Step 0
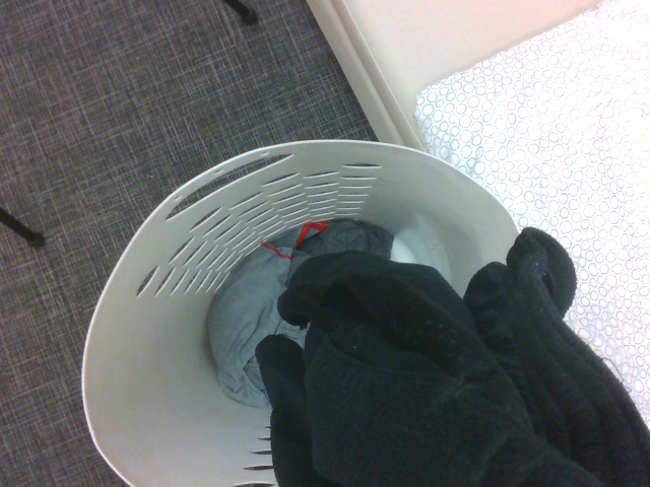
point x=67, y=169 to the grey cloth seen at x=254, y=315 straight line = 53.0 cm.
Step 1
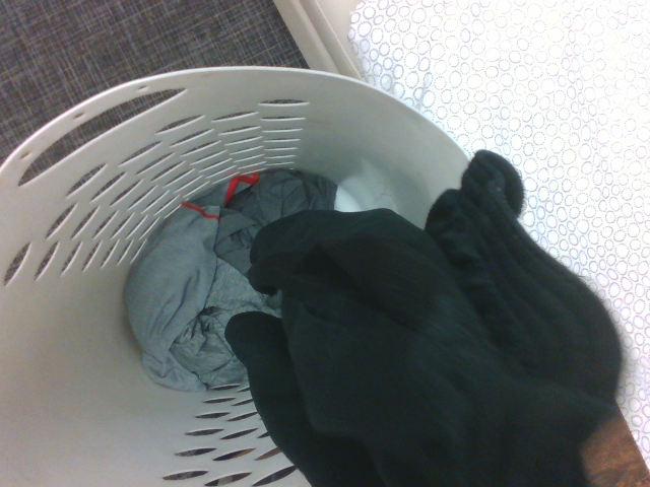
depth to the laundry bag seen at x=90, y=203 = 62.3 cm.
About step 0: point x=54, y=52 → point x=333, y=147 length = 89.0 cm.
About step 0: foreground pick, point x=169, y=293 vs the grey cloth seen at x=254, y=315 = Point x=169, y=293.
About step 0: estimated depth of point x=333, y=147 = 65.1 cm.
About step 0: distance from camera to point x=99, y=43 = 127.2 cm.
